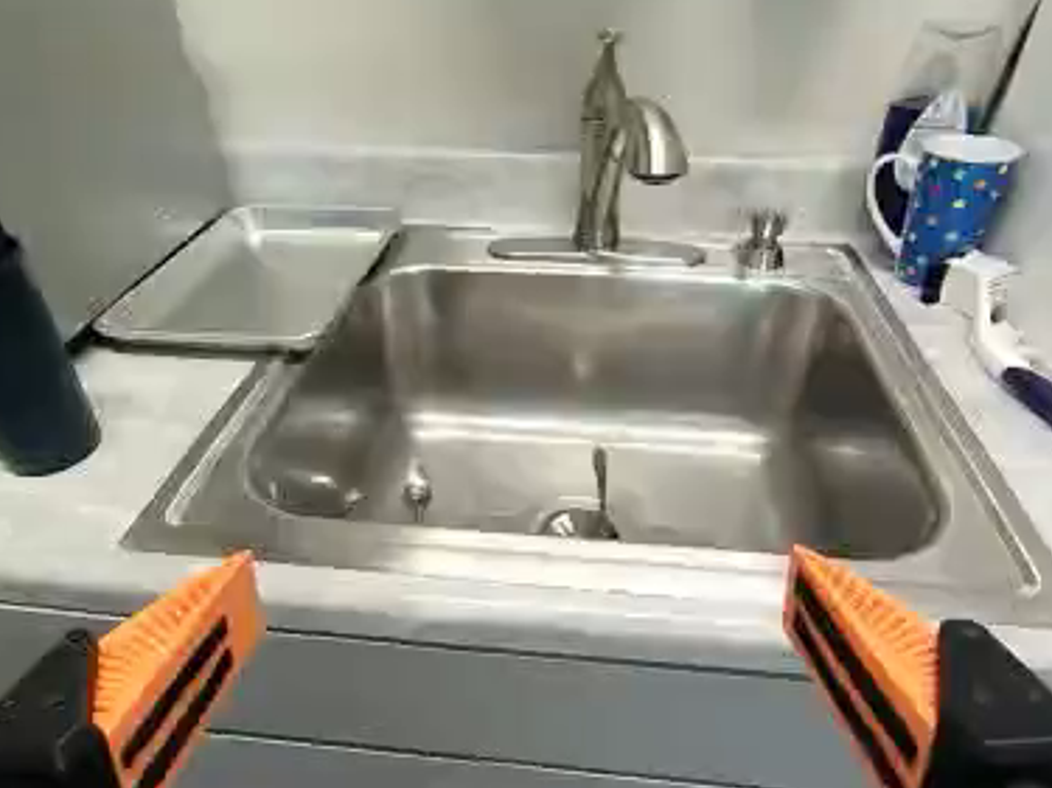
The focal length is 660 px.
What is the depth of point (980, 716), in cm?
10.8
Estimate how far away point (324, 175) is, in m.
0.813
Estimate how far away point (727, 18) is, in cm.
68.8
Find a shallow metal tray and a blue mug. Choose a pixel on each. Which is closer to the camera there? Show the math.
Shallow metal tray: at (262, 281), depth ≈ 71.5 cm
Blue mug: at (960, 178), depth ≈ 59.9 cm
Depths: 59.9 < 71.5
Answer: blue mug
